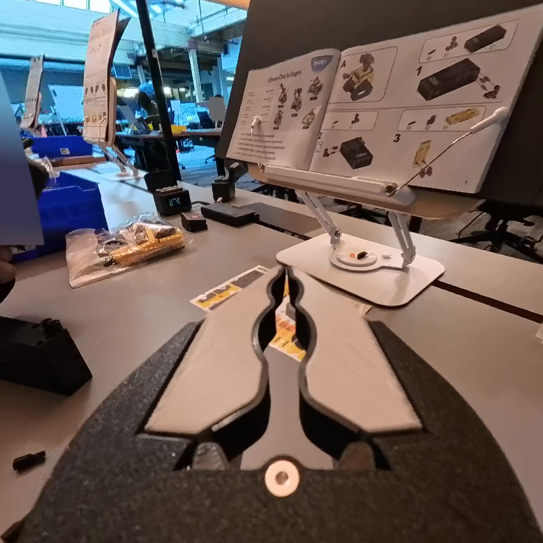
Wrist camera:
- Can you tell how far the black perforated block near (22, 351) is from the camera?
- 234mm
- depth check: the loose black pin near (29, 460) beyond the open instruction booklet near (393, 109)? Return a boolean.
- false
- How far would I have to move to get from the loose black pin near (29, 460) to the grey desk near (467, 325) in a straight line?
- 401mm
